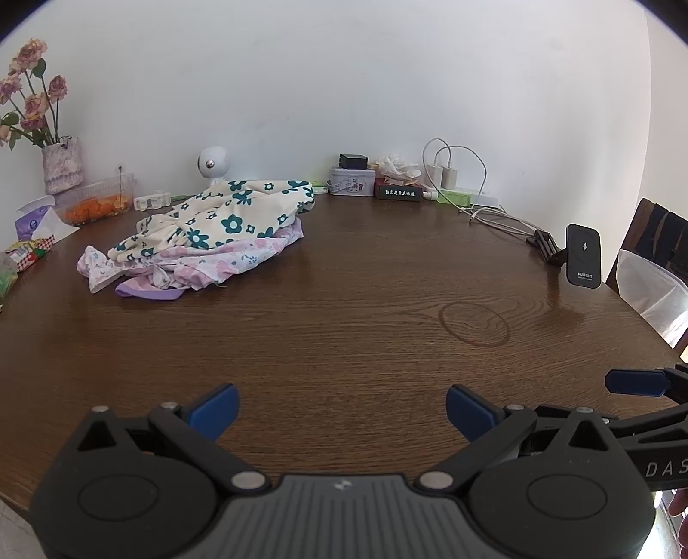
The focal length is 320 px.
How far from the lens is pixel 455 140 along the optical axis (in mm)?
723

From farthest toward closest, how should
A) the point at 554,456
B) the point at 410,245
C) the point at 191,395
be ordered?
the point at 410,245, the point at 191,395, the point at 554,456

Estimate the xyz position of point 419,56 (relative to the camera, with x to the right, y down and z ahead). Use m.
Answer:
(0.188, -0.630, 0.596)

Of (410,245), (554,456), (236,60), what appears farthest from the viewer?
(236,60)

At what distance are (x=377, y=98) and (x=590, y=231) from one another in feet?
1.902

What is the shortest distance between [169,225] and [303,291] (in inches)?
8.56

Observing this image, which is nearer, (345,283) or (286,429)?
(286,429)

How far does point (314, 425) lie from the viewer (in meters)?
0.200

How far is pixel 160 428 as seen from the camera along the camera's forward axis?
2.98 inches

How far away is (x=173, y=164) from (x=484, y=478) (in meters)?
0.909

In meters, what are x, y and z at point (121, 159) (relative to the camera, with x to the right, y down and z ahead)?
(-0.626, -0.419, 0.660)

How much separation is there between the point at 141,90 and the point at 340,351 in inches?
34.28

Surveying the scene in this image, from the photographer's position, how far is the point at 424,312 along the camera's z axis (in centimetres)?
31.9

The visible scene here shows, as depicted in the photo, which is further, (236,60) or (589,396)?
(236,60)

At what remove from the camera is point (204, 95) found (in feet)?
2.010

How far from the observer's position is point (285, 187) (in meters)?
0.432

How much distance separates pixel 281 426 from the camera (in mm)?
197

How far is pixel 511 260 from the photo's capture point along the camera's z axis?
0.458 m

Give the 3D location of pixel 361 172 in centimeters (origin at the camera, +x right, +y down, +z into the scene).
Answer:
(4.0, -32.0, 70.0)

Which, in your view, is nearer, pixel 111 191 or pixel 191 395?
pixel 191 395

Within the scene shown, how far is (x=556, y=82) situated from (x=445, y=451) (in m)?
1.031

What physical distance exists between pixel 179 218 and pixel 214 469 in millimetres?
460

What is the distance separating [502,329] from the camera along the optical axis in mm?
300
